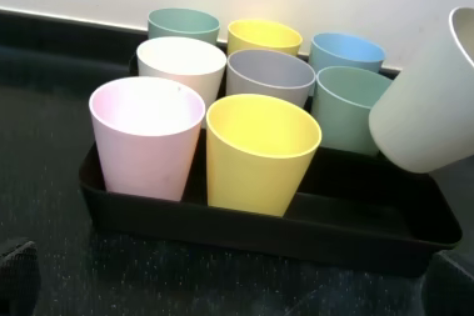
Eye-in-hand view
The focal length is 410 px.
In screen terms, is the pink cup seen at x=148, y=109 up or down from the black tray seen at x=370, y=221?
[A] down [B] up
B

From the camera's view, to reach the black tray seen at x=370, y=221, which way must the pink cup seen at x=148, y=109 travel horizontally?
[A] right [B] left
A

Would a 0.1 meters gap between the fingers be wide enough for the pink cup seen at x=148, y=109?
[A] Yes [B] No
A

